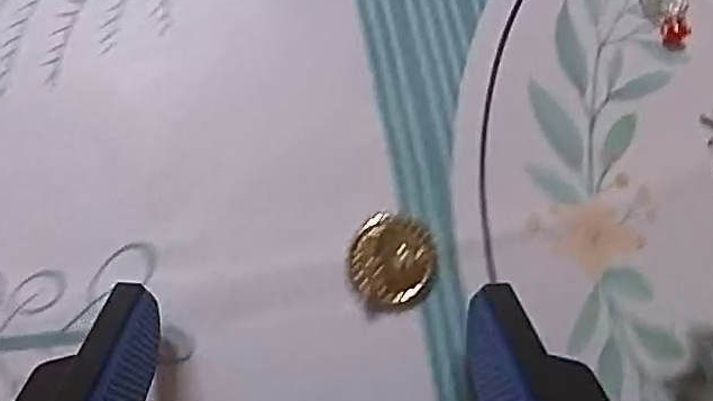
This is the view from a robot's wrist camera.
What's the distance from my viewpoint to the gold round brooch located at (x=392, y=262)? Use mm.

Approximately 146 mm.

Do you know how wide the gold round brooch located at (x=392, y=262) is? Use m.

Approximately 0.021 m.

